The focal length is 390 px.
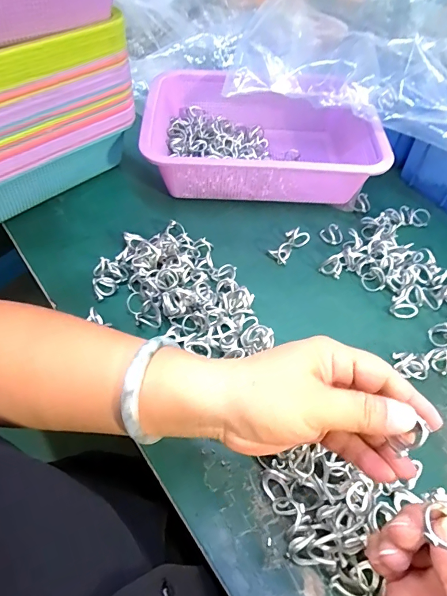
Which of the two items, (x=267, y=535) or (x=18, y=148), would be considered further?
(x=18, y=148)

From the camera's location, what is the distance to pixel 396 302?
42.4 cm

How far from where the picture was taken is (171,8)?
720 millimetres

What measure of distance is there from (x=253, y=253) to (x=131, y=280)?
0.488ft

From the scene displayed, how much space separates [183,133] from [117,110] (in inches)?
4.58

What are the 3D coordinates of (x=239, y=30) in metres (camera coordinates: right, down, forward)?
(0.023, -0.395, 0.578)

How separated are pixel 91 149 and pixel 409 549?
486 millimetres

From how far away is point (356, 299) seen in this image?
1.424 feet

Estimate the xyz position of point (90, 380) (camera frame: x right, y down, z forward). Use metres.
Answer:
(-0.083, 0.051, 0.243)

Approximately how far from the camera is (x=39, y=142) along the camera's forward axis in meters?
0.412

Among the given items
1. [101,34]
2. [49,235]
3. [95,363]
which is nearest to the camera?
[95,363]

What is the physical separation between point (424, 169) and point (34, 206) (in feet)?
1.705

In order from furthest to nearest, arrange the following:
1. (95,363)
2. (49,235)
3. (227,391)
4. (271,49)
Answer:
1. (271,49)
2. (49,235)
3. (95,363)
4. (227,391)

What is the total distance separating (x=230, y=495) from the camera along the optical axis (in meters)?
0.299

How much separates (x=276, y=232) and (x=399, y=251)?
0.146 m

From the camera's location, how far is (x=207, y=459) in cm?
31.3

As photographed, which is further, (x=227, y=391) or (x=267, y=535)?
(x=267, y=535)

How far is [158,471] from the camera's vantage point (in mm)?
304

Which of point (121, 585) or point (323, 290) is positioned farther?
point (323, 290)

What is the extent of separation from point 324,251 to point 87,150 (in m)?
0.311

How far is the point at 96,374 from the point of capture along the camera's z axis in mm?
244

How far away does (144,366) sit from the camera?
236 millimetres

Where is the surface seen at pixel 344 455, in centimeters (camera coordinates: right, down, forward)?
(7.3, 9.4, 23.5)
